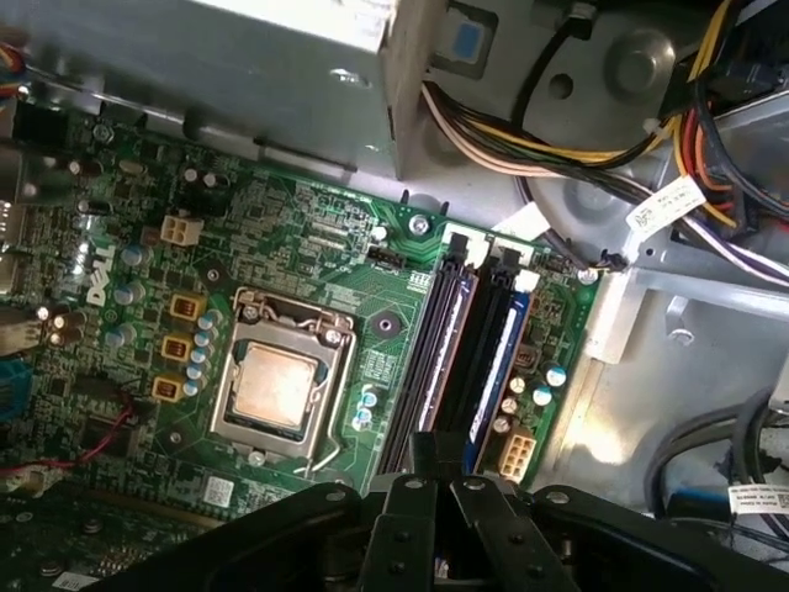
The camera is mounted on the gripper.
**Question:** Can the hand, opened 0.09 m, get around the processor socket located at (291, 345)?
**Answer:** Yep

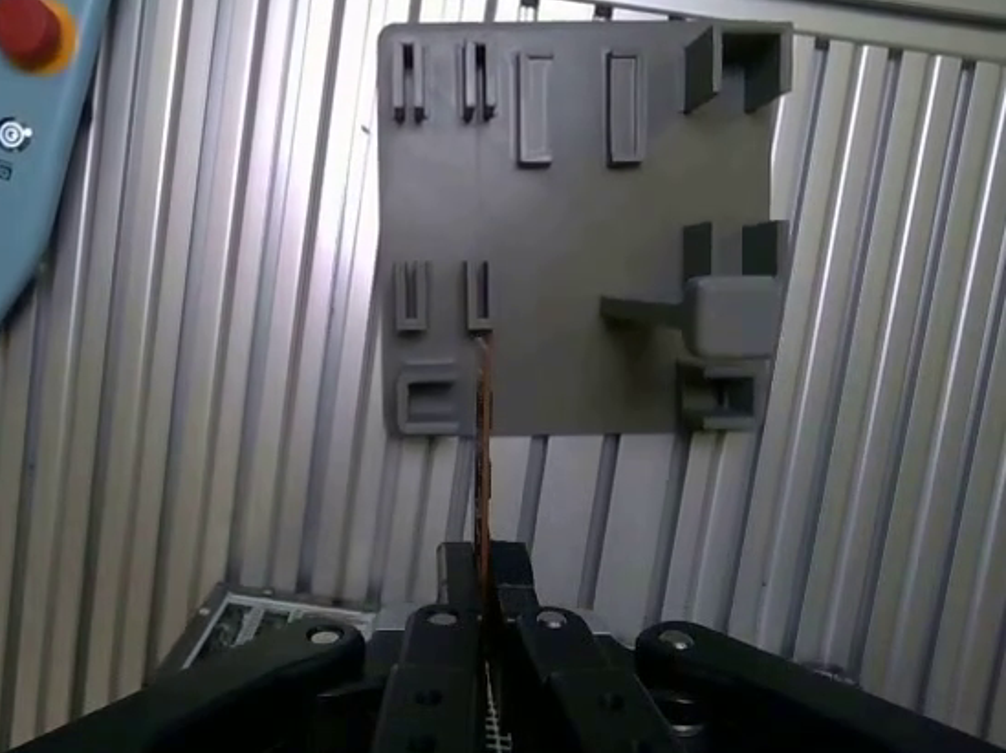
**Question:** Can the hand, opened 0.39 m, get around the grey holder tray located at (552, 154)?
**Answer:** Yep

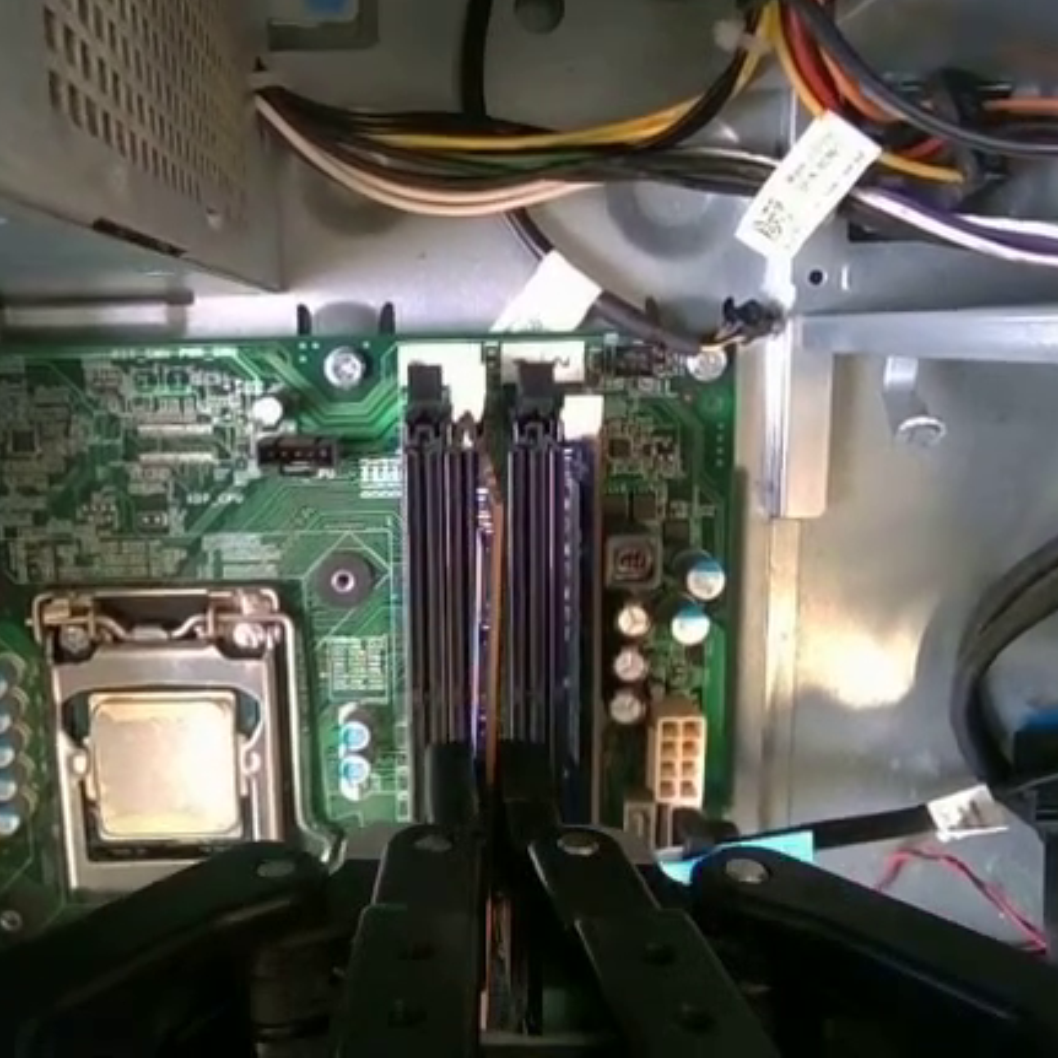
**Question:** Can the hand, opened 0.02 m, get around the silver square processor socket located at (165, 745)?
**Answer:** Nope

